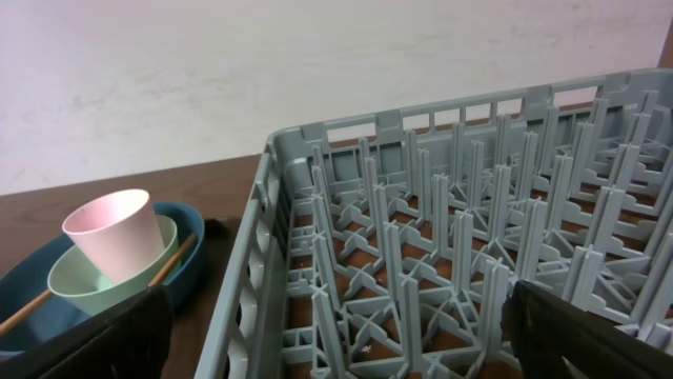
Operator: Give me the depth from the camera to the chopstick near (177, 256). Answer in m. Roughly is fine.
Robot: ~0.33 m
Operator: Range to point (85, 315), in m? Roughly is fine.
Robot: ~0.34 m
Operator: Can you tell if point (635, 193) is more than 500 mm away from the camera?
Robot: no
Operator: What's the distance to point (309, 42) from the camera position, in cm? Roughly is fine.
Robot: ~54 cm
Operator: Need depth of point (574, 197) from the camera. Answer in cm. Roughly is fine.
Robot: ~37 cm
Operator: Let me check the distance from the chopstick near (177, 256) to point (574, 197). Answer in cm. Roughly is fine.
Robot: ~42 cm
